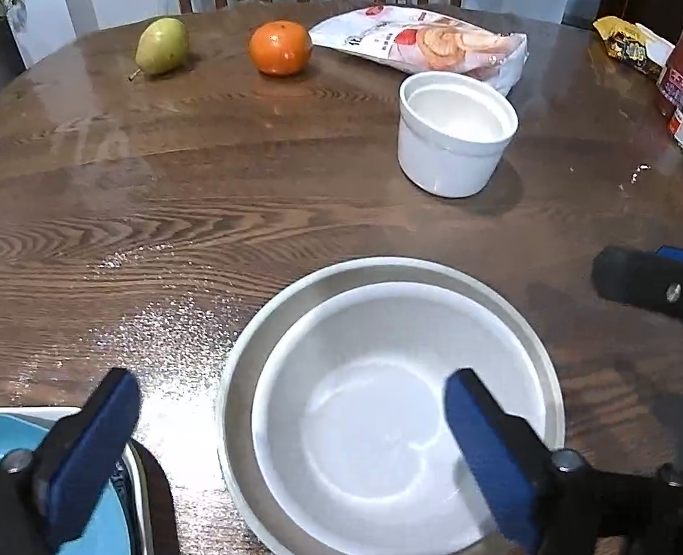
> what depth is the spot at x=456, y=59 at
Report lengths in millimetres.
340 mm
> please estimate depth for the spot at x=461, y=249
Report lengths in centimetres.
27.3 cm
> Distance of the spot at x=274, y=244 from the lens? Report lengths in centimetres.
26.5 cm
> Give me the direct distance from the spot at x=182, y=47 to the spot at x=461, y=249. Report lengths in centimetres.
33.7 cm
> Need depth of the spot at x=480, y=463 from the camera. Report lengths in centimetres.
8.8 cm
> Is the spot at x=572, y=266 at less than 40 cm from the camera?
Yes
